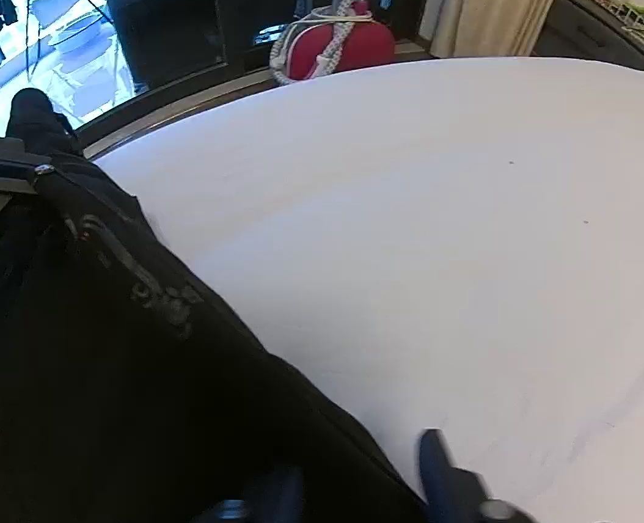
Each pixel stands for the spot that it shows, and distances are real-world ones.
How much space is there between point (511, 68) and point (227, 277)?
41.3cm

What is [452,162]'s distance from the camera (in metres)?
0.28

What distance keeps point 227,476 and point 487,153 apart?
29.5cm

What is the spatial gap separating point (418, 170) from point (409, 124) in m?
0.06

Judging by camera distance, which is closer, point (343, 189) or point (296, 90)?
point (343, 189)

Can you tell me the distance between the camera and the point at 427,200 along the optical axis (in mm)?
254

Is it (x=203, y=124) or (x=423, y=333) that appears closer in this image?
(x=423, y=333)

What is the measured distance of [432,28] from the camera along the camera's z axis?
1.32 metres

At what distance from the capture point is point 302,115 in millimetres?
304

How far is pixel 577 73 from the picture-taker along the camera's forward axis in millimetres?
414

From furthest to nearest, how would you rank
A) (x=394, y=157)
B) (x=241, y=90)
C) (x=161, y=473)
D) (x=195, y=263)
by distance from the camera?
(x=241, y=90)
(x=394, y=157)
(x=195, y=263)
(x=161, y=473)

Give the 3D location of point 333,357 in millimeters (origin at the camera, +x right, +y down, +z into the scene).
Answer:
(6, 51, 195)

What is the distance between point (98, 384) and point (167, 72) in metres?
1.38

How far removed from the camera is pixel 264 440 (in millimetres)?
125

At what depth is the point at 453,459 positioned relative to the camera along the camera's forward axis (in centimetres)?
16.5

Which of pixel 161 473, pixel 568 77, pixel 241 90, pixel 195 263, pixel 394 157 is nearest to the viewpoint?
pixel 161 473

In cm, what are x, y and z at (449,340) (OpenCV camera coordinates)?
(7.2, 4.4, 20.0)

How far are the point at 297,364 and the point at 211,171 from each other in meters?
0.16

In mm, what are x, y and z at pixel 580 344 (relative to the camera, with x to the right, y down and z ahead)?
(167, 48, 197)

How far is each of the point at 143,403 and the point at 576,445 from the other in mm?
233

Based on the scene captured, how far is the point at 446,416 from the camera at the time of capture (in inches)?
6.97

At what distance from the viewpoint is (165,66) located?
115.8 centimetres

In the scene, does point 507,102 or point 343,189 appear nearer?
point 343,189
